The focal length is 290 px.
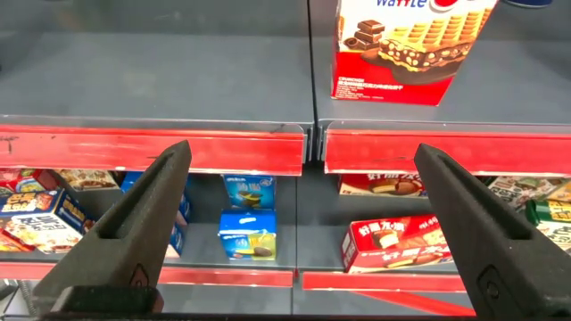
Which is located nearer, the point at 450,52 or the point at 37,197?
the point at 450,52

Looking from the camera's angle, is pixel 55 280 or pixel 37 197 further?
pixel 37 197

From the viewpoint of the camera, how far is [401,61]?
0.741ft

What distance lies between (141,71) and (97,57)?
0.061m

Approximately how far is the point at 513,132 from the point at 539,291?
237 mm

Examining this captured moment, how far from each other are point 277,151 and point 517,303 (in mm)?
200

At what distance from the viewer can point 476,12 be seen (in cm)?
19.2

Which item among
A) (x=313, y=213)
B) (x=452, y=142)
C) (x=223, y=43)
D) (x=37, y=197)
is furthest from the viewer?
(x=313, y=213)

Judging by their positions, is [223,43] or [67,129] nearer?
[67,129]

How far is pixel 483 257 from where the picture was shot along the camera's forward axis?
0.271 feet

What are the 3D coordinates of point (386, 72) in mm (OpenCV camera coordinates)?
(82, -71, 235)

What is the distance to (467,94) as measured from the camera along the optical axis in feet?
0.878

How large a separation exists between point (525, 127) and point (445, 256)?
14.64 inches

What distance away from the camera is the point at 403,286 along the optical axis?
0.581m

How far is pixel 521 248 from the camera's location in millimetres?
74

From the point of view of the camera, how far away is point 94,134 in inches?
10.07

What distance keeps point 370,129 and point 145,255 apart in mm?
210

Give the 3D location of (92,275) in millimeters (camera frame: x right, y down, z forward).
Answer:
(-44, 26, 66)

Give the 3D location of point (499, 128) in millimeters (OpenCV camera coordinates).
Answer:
(183, -27, 247)

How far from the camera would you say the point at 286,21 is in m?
0.348

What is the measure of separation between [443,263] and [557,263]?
583 millimetres

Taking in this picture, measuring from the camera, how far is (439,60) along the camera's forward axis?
222mm

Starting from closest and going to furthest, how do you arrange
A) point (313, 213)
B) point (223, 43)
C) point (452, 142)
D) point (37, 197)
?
1. point (452, 142)
2. point (223, 43)
3. point (37, 197)
4. point (313, 213)
